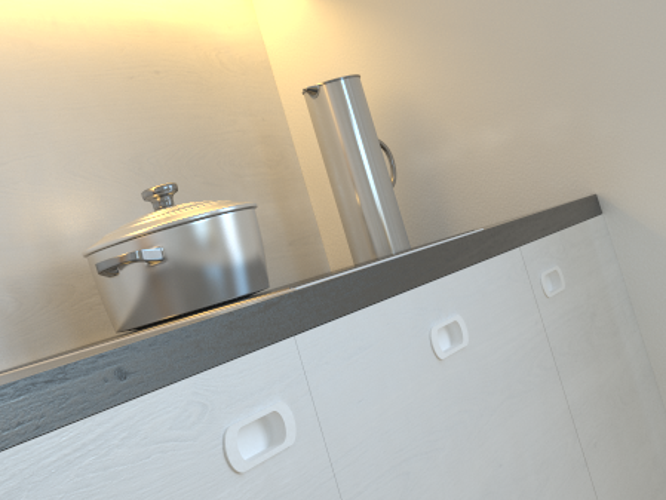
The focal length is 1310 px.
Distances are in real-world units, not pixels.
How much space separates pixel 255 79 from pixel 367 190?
393mm

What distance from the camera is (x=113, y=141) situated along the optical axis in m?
2.17

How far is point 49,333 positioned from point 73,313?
0.23 ft

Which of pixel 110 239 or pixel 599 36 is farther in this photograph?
pixel 599 36

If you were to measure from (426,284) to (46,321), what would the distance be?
1.96 ft

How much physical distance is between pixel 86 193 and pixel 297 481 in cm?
98

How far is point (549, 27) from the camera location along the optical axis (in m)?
2.55

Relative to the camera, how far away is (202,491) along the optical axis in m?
1.06

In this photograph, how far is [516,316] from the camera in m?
1.90

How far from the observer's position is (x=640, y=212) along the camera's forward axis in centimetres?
252

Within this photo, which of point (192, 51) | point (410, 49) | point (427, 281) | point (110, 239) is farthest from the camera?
point (410, 49)

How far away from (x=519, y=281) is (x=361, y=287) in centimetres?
57

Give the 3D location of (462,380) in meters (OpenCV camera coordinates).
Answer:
(0.16, 0.16, 1.63)

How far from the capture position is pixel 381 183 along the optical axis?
2513mm

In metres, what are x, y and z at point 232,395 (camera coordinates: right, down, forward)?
(-0.09, 0.12, 1.14)

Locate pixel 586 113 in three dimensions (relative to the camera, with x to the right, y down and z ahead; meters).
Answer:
(0.49, -0.26, 2.54)

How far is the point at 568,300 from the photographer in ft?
7.08

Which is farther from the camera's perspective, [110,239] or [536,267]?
[536,267]

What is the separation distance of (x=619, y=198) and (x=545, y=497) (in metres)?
0.90

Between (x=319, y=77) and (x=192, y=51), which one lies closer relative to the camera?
(x=192, y=51)

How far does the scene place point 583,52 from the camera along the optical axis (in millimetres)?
2523

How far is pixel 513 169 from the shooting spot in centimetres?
261

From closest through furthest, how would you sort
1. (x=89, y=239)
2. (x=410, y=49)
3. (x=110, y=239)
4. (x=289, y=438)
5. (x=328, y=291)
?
(x=289, y=438) → (x=328, y=291) → (x=110, y=239) → (x=89, y=239) → (x=410, y=49)
